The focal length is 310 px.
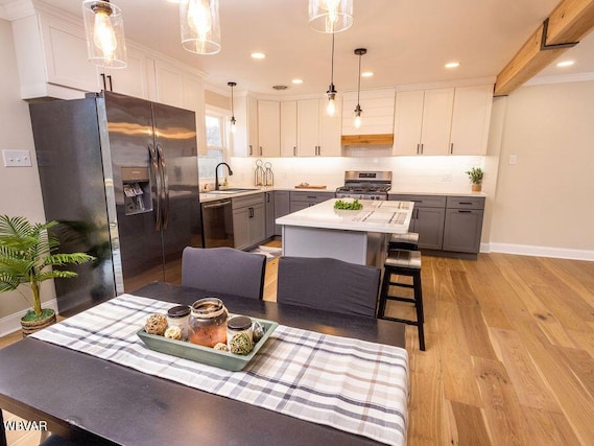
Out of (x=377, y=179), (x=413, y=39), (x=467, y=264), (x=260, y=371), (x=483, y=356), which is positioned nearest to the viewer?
(x=260, y=371)

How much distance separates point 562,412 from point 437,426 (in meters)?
0.72

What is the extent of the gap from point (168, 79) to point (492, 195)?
441 cm

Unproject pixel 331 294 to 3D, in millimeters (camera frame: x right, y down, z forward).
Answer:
(141, 293, 1292)

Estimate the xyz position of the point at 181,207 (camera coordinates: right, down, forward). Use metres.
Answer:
(-1.09, -0.15, 2.92)

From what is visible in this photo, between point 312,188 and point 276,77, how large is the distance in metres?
1.82

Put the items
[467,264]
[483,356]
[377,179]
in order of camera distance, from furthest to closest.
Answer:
[377,179] > [467,264] > [483,356]

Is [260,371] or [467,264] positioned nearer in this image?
[260,371]

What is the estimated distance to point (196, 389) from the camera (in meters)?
0.78

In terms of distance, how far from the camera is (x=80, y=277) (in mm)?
2522

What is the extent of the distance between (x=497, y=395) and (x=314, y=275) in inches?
55.6

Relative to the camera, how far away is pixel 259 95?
16.6 ft

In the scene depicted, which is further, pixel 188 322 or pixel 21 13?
pixel 21 13

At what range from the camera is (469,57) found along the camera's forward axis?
3.38m

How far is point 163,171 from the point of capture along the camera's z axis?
8.70ft

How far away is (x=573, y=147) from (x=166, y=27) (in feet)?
16.3

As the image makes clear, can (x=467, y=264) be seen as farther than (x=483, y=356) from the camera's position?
Yes

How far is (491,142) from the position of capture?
437 cm

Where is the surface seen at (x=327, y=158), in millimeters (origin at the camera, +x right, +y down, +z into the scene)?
(520, -1117, 5413)

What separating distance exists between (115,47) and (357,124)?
2406 millimetres

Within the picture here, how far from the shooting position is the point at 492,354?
7.22 ft

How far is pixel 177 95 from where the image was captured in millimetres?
3432

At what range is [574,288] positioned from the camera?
3.32m
